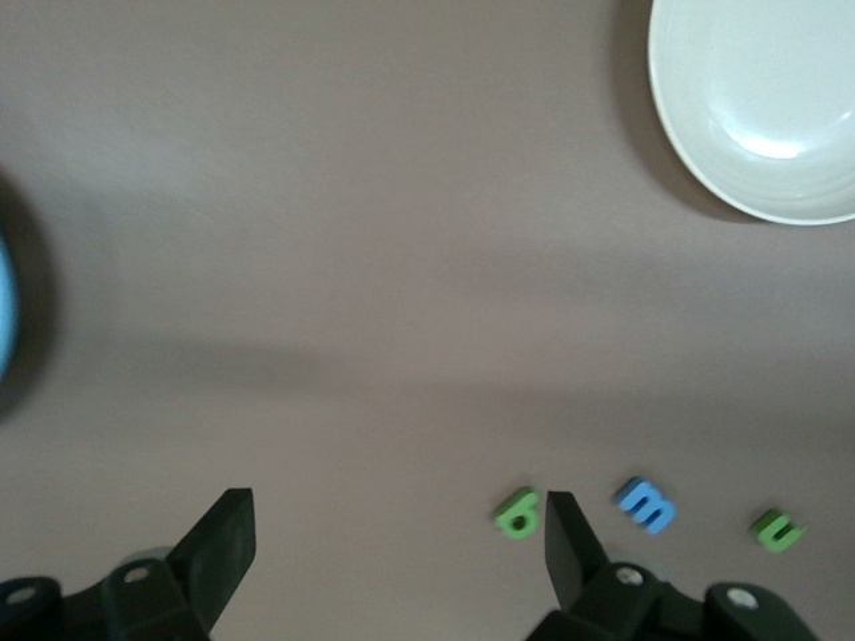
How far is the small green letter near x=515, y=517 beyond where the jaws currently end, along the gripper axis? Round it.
0.17 meters or so.
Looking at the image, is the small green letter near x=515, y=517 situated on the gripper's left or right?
That's right.
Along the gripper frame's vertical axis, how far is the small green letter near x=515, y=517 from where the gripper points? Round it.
Shift 0.08 meters down.
